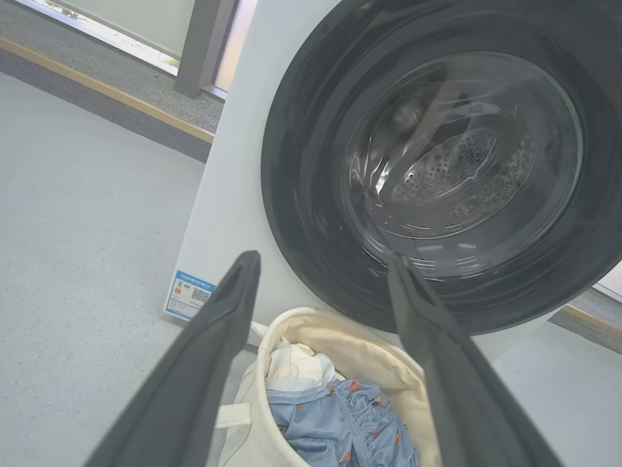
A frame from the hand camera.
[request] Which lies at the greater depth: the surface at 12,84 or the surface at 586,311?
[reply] The surface at 586,311 is the farther one.
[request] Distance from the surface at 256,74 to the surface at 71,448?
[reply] I'd say 536 mm.
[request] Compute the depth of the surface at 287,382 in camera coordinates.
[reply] Its depth is about 446 mm.
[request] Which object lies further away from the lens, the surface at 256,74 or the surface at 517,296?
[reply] That's the surface at 517,296.
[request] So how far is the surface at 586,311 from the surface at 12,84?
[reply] It comes to 2373 mm.
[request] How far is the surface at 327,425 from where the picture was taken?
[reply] Maybe 408 mm.
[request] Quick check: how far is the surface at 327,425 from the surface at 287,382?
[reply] About 74 mm, straight-line.
